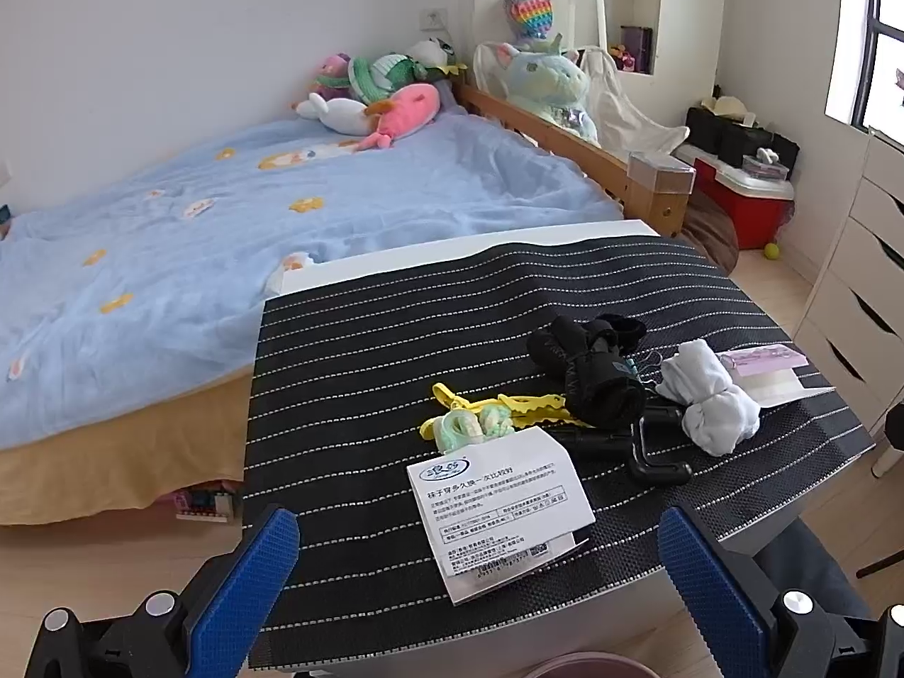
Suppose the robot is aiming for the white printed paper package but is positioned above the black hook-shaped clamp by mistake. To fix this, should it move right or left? Left
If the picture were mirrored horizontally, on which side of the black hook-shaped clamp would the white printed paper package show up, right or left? Right
